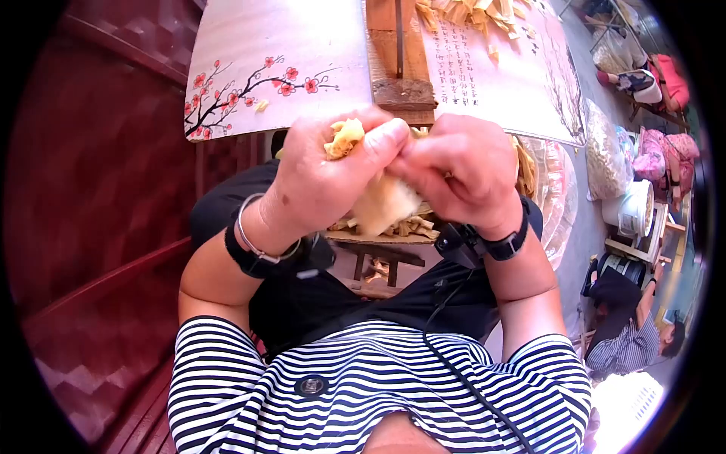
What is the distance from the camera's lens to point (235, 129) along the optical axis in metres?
0.225

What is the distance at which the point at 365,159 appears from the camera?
13.1cm

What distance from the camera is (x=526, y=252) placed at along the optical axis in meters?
0.210

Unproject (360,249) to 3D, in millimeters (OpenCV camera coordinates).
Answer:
(13, 120, 714)

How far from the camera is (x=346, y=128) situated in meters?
0.122

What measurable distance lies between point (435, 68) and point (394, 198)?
0.176 m

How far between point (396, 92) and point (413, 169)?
90mm

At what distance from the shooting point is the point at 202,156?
1.194 ft

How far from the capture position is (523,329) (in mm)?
205

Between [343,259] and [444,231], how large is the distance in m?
0.526

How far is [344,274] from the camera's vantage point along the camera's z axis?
0.716 metres

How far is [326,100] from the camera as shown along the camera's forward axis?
0.221 meters

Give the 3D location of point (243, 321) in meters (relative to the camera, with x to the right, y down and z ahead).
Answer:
(-0.153, 0.151, 0.262)

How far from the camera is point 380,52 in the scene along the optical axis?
19.1 cm

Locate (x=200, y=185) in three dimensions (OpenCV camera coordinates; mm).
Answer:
(-295, -48, 366)
